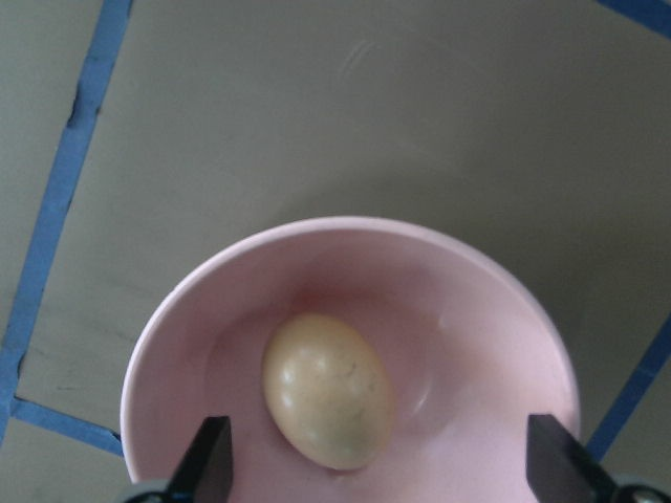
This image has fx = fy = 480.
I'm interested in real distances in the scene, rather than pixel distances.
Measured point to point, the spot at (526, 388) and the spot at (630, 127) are 10.2 centimetres apart.
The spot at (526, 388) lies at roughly 15.5 centimetres from the camera.
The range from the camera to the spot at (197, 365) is 16.6 centimetres.
